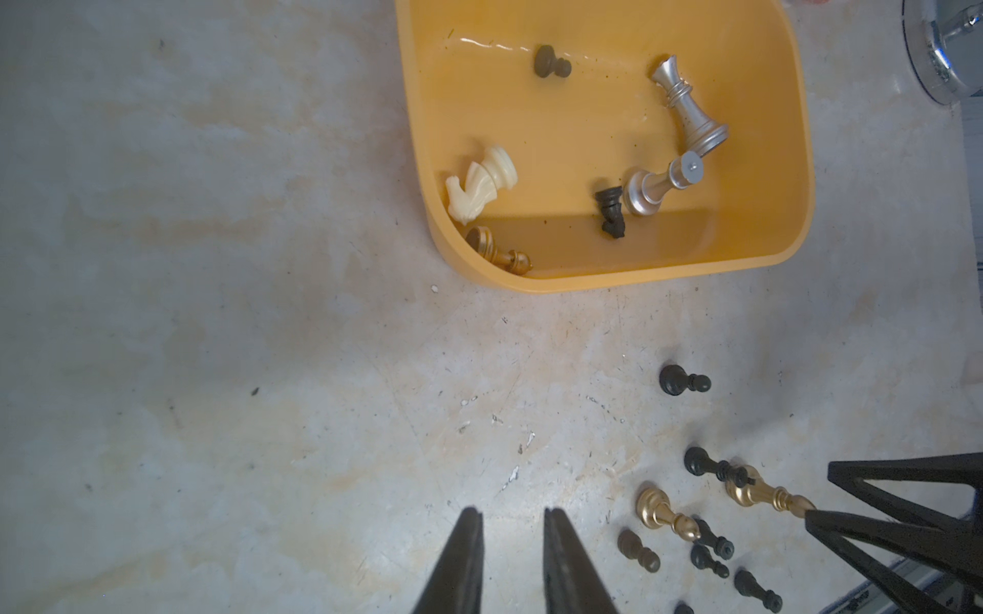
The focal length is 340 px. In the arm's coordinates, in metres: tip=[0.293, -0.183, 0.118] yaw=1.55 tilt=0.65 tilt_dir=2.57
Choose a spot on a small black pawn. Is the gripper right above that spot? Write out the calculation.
Small black pawn: at (701, 557)
Going straight down, the gripper lands at: (431, 431)
Error right in the picture ≈ 0.194 m
Error up in the picture ≈ -0.099 m
Picture right, in the arm's axes = (cos(yaw), sin(yaw)) = (cos(1.55), sin(1.55)) = (0.021, 1.000)
Picture up, in the arm's axes = (-sin(yaw), cos(yaw)) = (-1.000, 0.021)
Move = error right × picture right + error up × picture up = 0.194 × (0.021, 1.000) + (-0.099) × (-1.000, 0.021) = (0.103, 0.192) m
Goal = tip + move = (0.293, -0.183) + (0.103, 0.192) = (0.396, 0.009) m
Distance to move = √(0.103² + 0.192²) = 0.218 m
Lined up (within 0.02 m)? 0.218 ≥ 0.02, so no
